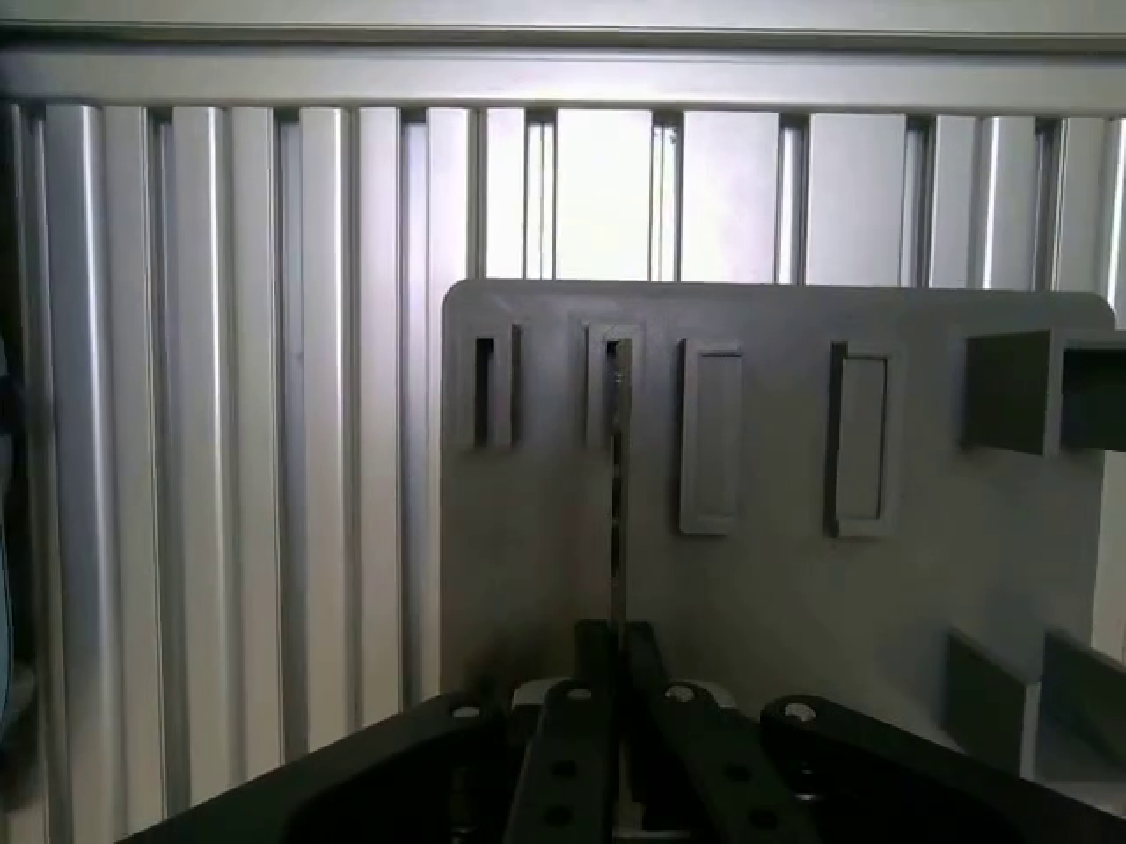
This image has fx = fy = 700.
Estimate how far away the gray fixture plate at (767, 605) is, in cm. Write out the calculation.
Real span ≈ 20.6 cm
Edges: (442, 499), (1096, 518)
Span in pixels = √((1096 − 442)² + (518 − 499)²) = 654 px
Depth = focal length × real span ÷ span in pixels = 700 × 20.6 ÷ 654 = 22.0 cm
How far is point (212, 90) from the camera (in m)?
0.215
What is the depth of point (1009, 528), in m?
0.215
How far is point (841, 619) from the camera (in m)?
0.217
